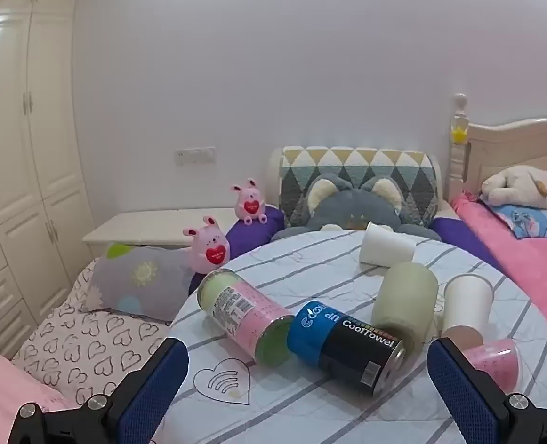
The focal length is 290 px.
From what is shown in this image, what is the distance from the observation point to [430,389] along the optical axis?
230 millimetres

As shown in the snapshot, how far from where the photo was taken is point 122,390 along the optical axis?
71 mm

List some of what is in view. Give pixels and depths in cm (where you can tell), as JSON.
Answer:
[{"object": "wardrobe", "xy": [5, 159]}, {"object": "blue-black CoolTowel can", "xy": [347, 348], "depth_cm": 24.4}, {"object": "pink-and-green can", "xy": [243, 315], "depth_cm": 29.3}]

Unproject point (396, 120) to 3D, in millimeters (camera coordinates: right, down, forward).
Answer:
(537, -474, 1171)

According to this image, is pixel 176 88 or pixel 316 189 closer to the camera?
pixel 316 189

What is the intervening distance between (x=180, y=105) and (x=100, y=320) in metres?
1.08

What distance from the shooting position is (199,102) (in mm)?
1342

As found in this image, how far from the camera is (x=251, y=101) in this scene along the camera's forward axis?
1290 mm

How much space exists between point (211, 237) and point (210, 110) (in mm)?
869

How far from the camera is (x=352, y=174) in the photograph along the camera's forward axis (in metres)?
1.14

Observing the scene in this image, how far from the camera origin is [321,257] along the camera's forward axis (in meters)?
0.51

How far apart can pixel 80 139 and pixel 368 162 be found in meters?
1.78

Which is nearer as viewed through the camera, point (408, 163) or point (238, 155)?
point (408, 163)

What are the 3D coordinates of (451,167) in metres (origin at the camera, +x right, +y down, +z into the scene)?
(0.816, -0.278, 1.156)

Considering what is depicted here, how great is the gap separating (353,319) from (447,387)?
19.8 cm

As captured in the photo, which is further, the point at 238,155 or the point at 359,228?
the point at 238,155

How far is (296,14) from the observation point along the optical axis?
107.4 centimetres

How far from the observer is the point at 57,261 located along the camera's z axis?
4.842 ft
